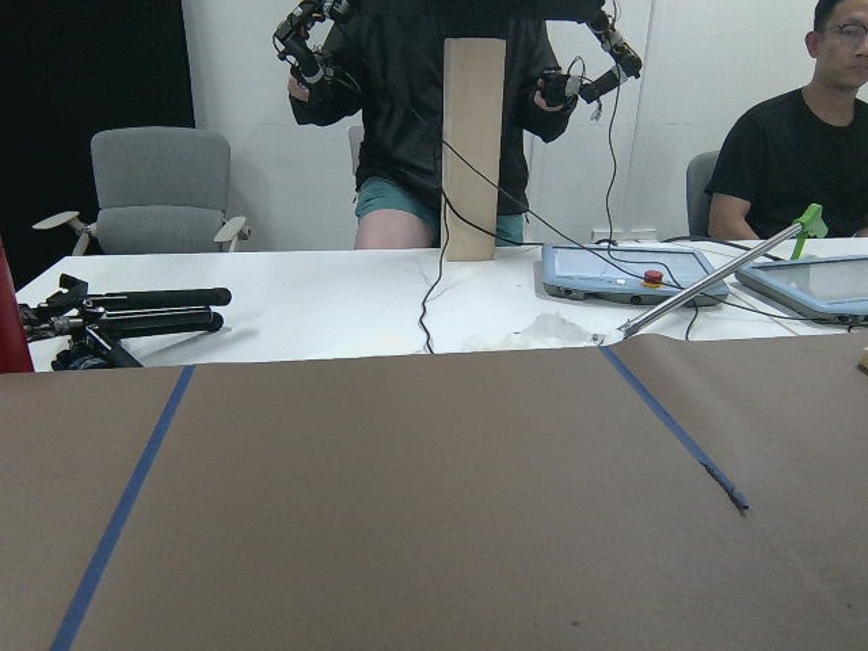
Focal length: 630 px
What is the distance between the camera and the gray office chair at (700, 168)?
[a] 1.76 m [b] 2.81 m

a

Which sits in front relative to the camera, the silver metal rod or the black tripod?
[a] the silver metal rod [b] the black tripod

b

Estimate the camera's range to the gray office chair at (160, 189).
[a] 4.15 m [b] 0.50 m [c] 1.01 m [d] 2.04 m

d

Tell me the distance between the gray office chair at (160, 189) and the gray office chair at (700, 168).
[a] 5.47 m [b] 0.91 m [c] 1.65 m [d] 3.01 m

c

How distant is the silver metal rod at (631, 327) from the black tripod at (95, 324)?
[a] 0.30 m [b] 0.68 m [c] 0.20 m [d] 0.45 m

b

